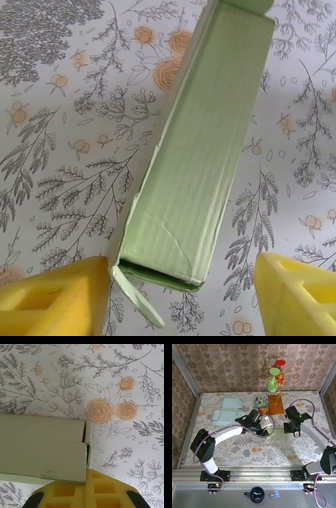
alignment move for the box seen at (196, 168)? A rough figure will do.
Shift it 7 millimetres to the right and 18 millimetres up.
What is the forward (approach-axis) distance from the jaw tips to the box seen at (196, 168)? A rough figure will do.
That'd be 41 millimetres.
